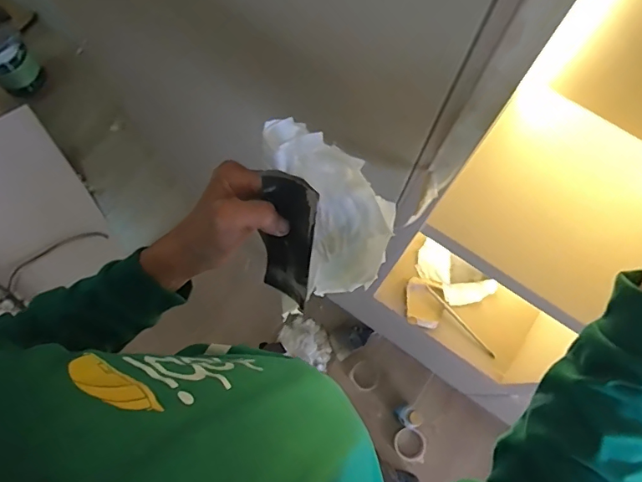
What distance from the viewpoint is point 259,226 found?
1.219 feet

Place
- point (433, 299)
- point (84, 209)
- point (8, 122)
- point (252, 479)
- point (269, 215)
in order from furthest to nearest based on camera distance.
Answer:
point (84, 209) → point (8, 122) → point (433, 299) → point (269, 215) → point (252, 479)

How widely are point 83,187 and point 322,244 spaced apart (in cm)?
138.5

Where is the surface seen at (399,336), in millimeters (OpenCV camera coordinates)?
(261, 319, 1587)

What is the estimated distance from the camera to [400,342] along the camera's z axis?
5.185 ft

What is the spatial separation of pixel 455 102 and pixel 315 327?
46.97 inches

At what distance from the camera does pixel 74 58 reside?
1.632 meters

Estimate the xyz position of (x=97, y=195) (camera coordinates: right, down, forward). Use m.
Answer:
(-0.752, -0.153, 1.600)

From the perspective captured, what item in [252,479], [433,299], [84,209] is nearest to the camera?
[252,479]

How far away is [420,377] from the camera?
1425 millimetres

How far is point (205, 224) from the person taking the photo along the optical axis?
368 mm

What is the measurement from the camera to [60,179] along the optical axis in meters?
1.512

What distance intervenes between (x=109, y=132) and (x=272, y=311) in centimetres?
83.5

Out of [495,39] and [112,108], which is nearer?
[495,39]

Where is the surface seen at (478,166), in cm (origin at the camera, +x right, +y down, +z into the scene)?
(26.8, -12.6, 81.0)

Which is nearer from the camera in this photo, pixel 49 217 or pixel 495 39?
pixel 495 39

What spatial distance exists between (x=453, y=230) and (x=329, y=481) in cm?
61.2

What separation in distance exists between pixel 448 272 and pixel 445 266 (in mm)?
14

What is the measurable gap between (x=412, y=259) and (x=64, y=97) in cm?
130.0

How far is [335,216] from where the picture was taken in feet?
1.290

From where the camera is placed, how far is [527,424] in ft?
1.110

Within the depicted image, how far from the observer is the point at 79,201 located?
1.552 meters

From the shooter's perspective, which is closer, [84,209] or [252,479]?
[252,479]
